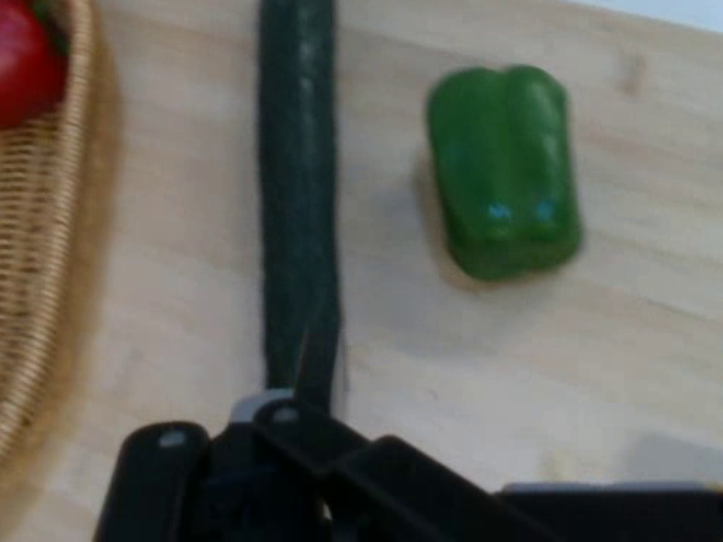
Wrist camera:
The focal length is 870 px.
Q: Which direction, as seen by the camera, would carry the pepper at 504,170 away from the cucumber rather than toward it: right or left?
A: Right
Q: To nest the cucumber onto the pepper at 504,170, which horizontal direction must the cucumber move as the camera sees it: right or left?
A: Right
